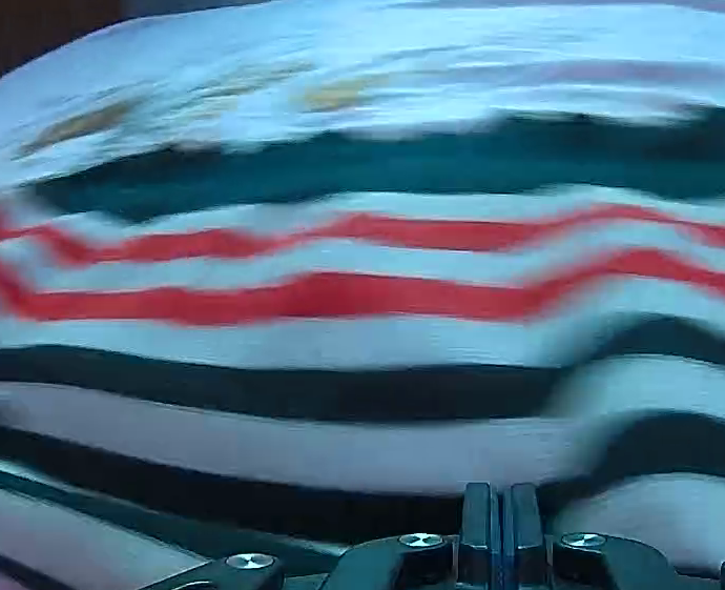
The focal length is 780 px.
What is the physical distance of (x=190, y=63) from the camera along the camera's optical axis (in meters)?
0.749

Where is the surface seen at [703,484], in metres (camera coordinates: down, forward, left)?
(0.037, 0.139, -0.065)

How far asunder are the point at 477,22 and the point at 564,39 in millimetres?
128

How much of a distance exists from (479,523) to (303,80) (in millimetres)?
481

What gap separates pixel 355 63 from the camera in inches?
22.35

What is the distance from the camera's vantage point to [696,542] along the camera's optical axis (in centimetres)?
12.8

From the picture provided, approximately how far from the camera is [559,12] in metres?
0.595

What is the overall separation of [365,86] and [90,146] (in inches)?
7.88

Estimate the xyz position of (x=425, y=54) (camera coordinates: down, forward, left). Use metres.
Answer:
(-0.173, 0.547, -0.041)

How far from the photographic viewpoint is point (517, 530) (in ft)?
0.358

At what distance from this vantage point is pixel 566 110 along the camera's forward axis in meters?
0.338

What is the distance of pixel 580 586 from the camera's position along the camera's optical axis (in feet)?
0.300

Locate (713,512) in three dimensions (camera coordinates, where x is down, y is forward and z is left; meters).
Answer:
(0.041, 0.133, -0.065)

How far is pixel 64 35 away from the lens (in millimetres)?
2134

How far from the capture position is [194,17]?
3.743 feet
